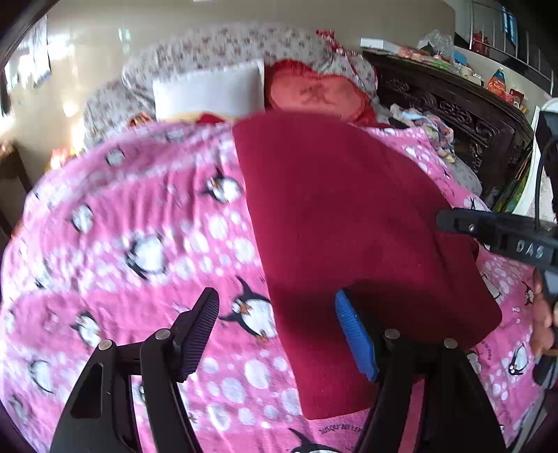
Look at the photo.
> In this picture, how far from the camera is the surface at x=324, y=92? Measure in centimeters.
The surface at x=324, y=92 sits about 63.0 centimeters away.
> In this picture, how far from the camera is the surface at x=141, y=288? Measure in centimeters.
The surface at x=141, y=288 sits about 17.9 centimeters away.
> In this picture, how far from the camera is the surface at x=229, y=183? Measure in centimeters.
The surface at x=229, y=183 sits about 23.0 centimeters away.
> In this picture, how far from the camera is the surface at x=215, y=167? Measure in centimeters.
The surface at x=215, y=167 sits about 24.4 centimeters away.
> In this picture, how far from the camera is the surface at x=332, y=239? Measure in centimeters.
The surface at x=332, y=239 sits about 14.0 centimeters away.
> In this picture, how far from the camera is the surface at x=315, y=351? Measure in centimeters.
The surface at x=315, y=351 sits about 11.4 centimeters away.
